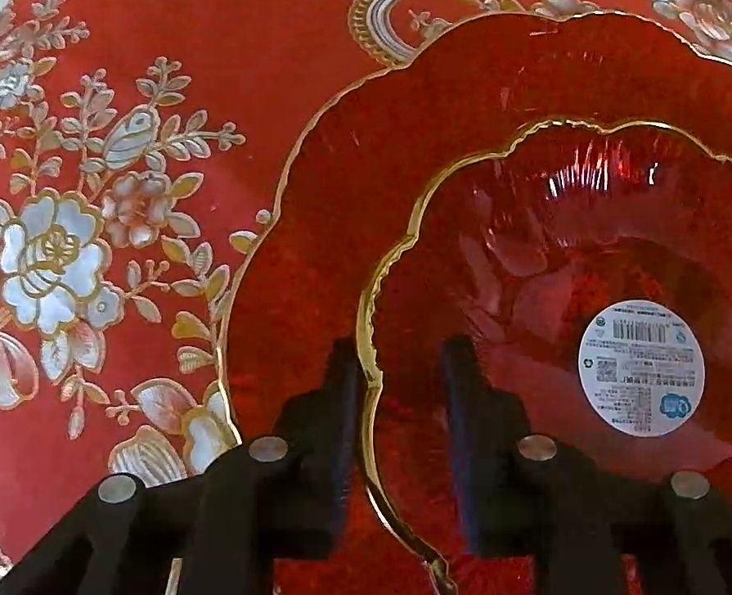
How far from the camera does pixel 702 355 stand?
13.6cm

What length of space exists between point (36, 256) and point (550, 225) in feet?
0.576

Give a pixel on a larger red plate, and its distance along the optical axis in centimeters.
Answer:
(507,78), 12.5 centimeters

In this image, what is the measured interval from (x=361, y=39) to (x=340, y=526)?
168 millimetres

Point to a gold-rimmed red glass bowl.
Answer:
(630, 259)

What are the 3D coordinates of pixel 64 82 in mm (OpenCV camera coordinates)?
(-130, -85, 172)

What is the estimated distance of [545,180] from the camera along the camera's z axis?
137 millimetres

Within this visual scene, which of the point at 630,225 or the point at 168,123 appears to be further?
the point at 168,123

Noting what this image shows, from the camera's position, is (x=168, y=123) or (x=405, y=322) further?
(x=168, y=123)

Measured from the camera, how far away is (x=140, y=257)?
0.156 meters

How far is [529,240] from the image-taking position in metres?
0.140

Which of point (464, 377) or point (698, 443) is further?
point (698, 443)

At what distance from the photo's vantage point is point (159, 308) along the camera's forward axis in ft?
0.501

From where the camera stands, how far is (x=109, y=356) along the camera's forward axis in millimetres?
149

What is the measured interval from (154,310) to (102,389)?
0.105ft

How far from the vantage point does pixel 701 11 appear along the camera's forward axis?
185 mm

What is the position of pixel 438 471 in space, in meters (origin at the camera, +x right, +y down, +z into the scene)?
(0.017, 0.042, 0.116)

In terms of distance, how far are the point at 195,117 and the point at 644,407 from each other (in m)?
0.179

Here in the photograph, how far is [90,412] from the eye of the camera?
0.145 m
